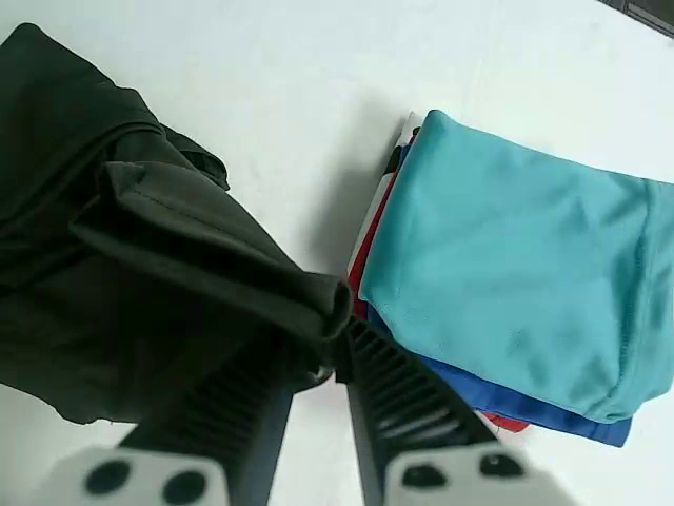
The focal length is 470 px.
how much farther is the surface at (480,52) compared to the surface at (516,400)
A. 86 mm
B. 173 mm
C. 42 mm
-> A
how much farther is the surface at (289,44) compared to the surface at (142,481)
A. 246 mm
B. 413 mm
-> A
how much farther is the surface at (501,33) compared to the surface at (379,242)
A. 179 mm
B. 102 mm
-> B
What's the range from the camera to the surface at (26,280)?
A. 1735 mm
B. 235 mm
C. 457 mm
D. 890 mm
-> B
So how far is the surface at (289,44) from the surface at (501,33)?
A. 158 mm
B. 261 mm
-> A
